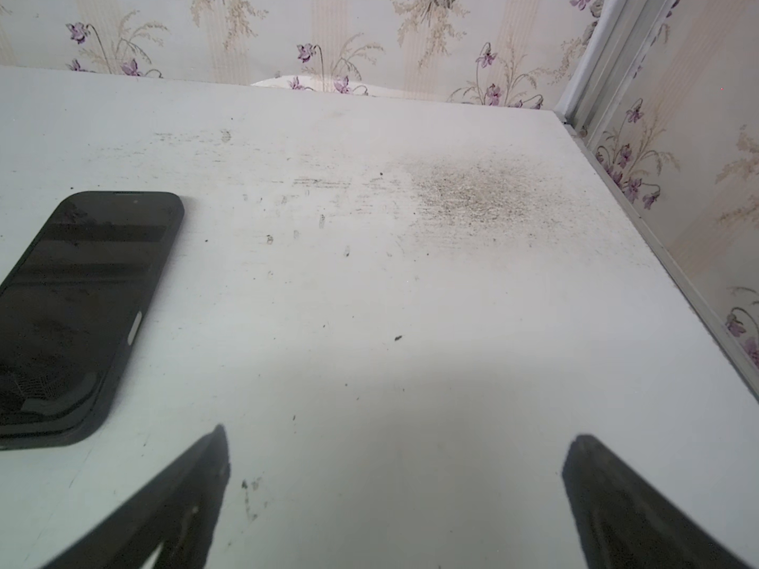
Operator: Estimate the distance from the fingertips to the black case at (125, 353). Say it as you would aloud.
Robot: sixteen centimetres
